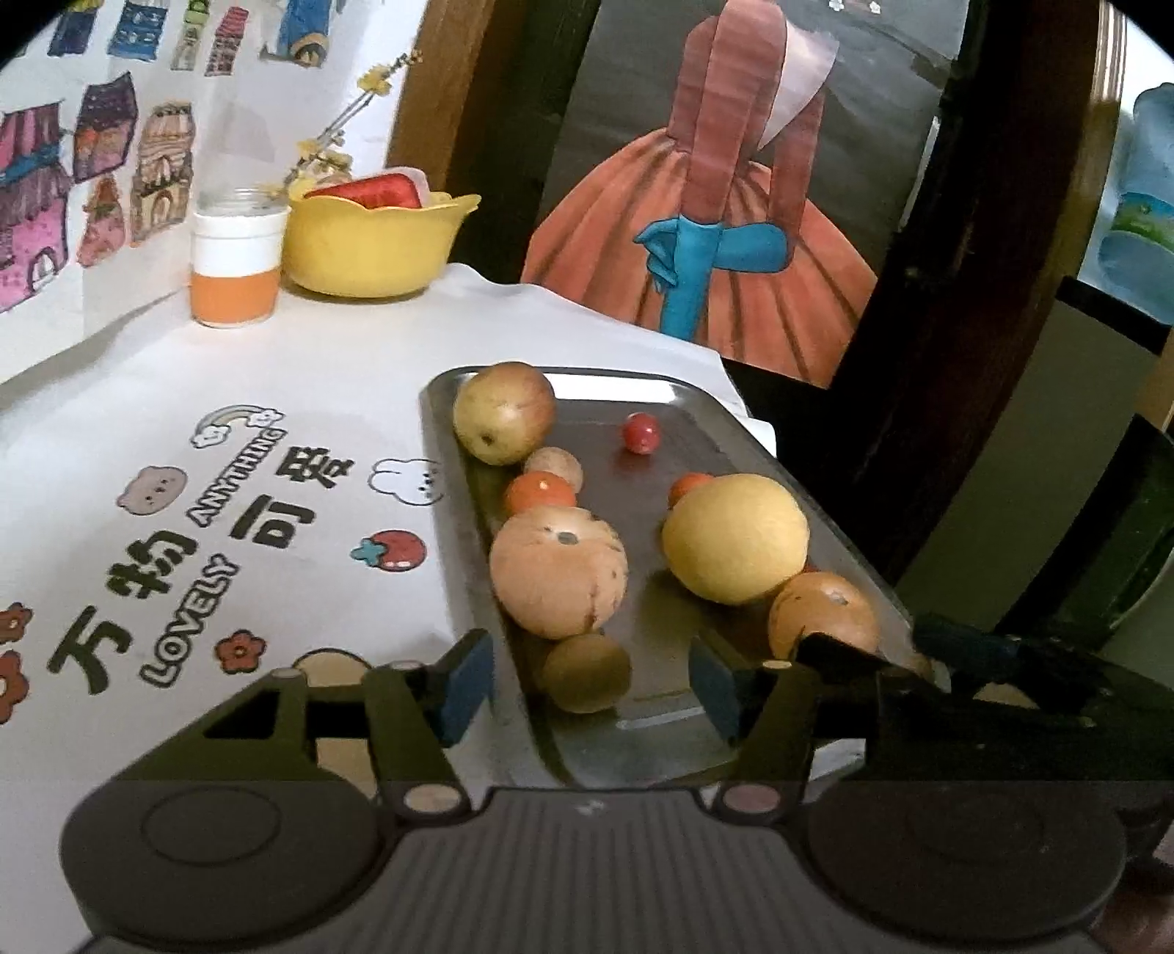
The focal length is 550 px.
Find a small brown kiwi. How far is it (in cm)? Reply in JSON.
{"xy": [585, 677], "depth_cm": 16.9}
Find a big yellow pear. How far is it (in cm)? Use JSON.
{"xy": [735, 538], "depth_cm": 21.1}
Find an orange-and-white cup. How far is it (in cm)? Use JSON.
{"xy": [238, 230], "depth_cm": 30.0}
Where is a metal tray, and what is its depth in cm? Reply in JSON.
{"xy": [658, 737], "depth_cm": 17.6}
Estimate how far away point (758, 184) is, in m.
0.730
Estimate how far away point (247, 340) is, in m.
0.337
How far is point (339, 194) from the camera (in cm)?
40.0
